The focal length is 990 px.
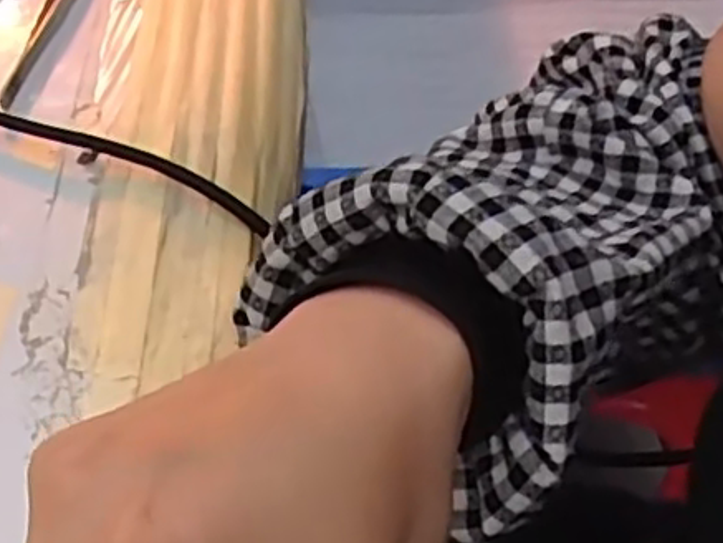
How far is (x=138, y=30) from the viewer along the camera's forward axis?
404 millimetres

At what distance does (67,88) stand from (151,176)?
0.063 meters

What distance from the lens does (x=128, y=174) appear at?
0.351 metres

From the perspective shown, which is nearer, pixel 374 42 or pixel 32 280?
pixel 32 280

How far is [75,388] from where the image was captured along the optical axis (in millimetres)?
297

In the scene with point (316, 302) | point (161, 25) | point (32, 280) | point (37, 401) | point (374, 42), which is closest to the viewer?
point (316, 302)

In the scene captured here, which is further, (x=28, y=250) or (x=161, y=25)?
(x=161, y=25)

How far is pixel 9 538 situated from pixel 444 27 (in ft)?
1.709

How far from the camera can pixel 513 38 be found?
27.27 inches

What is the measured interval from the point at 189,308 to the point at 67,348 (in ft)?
0.138

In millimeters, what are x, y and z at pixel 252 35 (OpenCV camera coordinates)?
(-46, -98, 415)

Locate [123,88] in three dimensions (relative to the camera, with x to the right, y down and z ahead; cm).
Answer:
(-9.2, -7.1, 37.9)

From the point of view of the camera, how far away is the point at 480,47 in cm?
69.1

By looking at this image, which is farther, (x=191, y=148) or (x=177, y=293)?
(x=191, y=148)

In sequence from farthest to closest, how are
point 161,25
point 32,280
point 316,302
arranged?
1. point 161,25
2. point 32,280
3. point 316,302

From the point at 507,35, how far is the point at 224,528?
578mm

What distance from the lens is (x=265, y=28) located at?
0.421 metres

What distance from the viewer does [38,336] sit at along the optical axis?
30.5 centimetres

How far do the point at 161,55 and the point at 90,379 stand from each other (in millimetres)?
151

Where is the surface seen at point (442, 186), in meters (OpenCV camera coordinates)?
(0.017, -0.019, 0.234)

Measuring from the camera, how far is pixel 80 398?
0.968ft

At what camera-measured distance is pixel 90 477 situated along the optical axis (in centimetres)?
17.2

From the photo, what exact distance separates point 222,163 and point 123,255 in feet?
0.177
